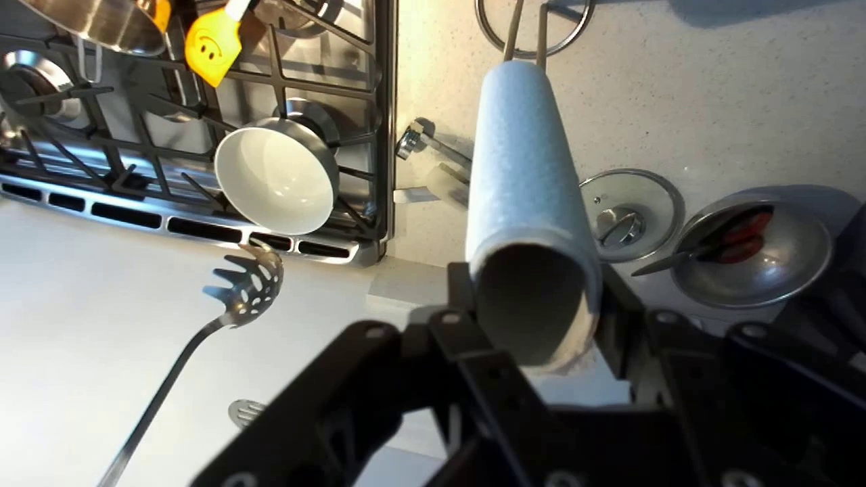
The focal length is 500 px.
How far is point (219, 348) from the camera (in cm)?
74.7
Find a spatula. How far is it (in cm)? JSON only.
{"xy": [212, 36], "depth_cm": 63.2}
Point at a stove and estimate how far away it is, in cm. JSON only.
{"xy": [109, 143], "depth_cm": 80.8}
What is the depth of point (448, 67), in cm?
65.6
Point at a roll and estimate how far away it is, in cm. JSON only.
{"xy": [518, 136], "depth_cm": 20.1}
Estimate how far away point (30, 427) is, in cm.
66.0
